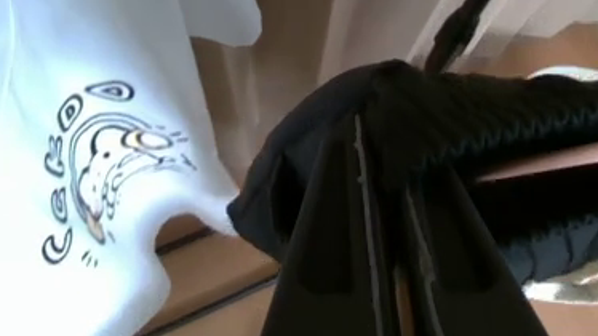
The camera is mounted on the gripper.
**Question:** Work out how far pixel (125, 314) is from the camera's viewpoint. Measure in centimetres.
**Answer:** It's roughly 65.6 centimetres from the lens.

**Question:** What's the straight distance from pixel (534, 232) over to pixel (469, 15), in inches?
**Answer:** I'd say 15.6 inches.

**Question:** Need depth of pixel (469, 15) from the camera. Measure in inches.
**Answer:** Roughly 18.6 inches from the viewpoint.

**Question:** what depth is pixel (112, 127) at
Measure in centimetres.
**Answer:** It's roughly 48.3 centimetres from the lens.

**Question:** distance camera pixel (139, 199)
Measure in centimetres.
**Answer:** Roughly 68.0 centimetres from the viewpoint.

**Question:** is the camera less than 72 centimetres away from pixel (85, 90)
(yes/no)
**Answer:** Yes.

